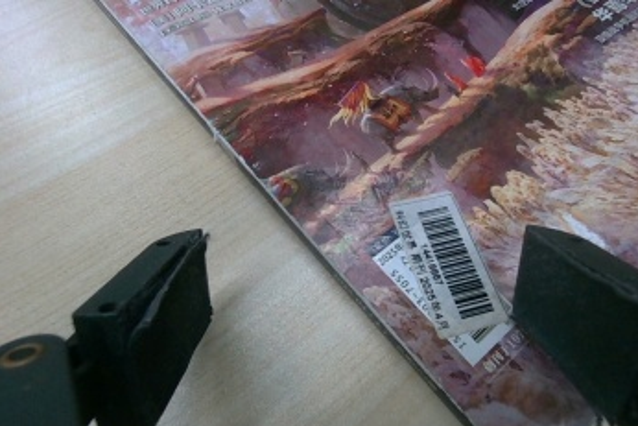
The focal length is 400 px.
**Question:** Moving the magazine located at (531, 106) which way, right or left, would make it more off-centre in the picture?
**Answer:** right

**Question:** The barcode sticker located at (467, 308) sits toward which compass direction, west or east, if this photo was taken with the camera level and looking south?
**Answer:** west

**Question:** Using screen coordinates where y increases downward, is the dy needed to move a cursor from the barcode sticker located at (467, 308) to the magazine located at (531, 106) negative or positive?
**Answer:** negative

